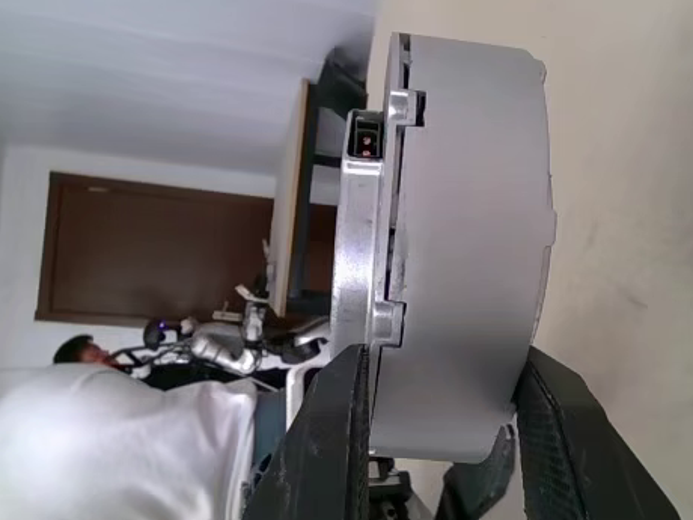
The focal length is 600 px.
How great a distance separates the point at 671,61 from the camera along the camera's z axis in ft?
0.602

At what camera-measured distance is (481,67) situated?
99mm

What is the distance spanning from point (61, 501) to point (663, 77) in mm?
1153

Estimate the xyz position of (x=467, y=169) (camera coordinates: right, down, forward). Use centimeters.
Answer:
(1.9, -1.4, 9.0)

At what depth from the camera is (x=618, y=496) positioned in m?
0.066

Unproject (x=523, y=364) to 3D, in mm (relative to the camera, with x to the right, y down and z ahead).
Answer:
(27, 16, 88)

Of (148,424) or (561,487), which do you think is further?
(148,424)

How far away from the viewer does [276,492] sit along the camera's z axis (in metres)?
0.066

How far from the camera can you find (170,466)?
1.088 meters

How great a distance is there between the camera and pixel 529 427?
0.085 metres

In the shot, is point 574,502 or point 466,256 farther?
point 466,256

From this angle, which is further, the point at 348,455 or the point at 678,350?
the point at 678,350

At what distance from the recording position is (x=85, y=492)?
1051mm

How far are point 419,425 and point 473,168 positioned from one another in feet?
0.139

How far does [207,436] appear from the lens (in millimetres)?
1126

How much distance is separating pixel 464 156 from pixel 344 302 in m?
0.030

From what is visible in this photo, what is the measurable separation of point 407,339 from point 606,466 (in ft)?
0.109

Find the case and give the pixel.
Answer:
[466, 249]
